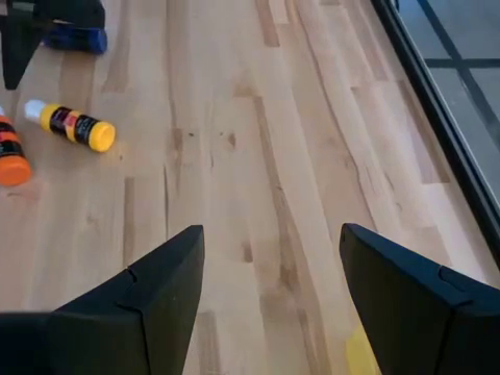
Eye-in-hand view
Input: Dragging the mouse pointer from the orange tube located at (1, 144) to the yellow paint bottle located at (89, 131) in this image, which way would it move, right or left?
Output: Right.
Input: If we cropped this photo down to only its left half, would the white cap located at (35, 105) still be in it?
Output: Yes.
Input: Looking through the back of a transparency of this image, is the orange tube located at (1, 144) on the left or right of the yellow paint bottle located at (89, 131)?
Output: Right.
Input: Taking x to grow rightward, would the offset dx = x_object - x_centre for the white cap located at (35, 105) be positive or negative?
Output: Negative.
